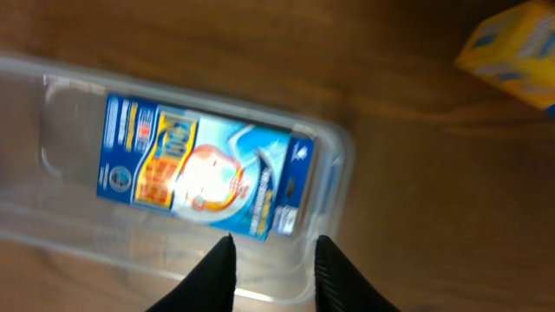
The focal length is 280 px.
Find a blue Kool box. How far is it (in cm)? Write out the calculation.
Position in the image: (203, 167)
Opposite edges: (102, 145), (303, 192)
Size in the image = √((303 − 102)² + (192 − 145)²) = 206 px
Real size ≈ 19.0 cm
Distance from the camera = focal length × real size ÷ size in the image = 280 × 19.0 ÷ 206 = 25.8 cm
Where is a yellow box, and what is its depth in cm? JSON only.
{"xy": [507, 55], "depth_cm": 20.3}
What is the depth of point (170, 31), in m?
0.270
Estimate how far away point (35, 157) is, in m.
0.301
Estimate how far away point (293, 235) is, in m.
0.294
